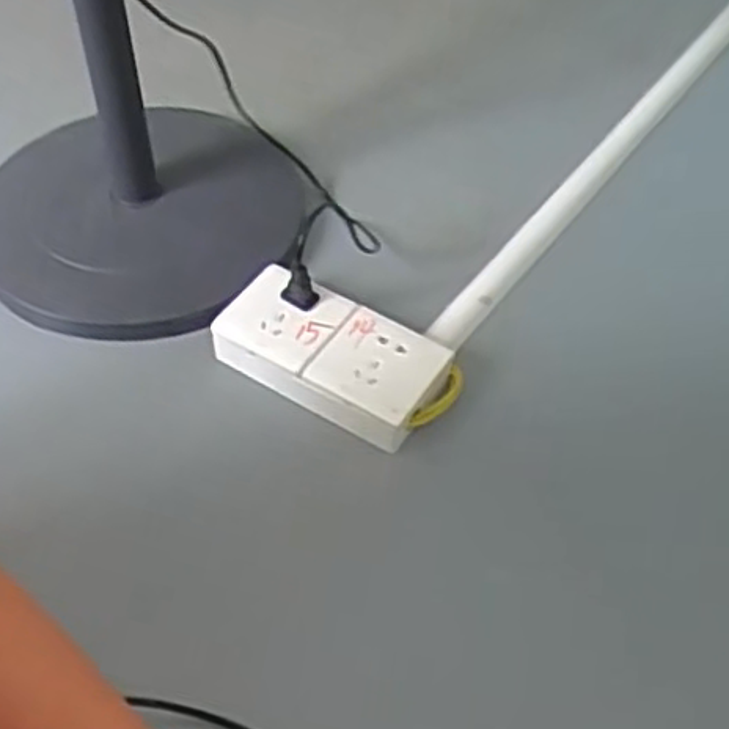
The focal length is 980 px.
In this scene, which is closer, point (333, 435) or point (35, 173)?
point (333, 435)

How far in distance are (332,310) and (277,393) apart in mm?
79

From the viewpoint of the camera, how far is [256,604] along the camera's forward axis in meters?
0.745

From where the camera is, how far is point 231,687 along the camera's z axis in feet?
2.364

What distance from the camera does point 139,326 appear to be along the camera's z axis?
80.0 centimetres

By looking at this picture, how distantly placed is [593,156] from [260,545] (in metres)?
0.481

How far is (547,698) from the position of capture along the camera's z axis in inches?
27.28

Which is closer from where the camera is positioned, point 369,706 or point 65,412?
point 369,706

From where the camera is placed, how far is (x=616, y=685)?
2.258 ft

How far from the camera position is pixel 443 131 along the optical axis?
102.0 centimetres

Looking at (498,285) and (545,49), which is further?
(545,49)

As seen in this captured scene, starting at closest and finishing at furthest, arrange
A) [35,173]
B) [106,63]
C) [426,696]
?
[426,696], [106,63], [35,173]

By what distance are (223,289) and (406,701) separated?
352 millimetres

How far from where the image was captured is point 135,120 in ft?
2.732

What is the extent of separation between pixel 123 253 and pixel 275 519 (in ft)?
0.902

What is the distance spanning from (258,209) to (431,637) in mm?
381

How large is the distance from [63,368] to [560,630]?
44.5cm

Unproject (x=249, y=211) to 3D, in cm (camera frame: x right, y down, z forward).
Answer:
(-10.0, -13.2, 84.1)

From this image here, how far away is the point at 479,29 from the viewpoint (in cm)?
127.8

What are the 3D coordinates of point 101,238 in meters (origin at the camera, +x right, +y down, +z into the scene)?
(-0.232, -0.112, 0.856)

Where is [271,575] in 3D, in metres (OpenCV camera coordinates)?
(-0.072, 0.161, 0.749)

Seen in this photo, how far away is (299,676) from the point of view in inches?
28.49

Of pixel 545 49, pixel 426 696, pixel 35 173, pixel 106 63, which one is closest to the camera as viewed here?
pixel 426 696
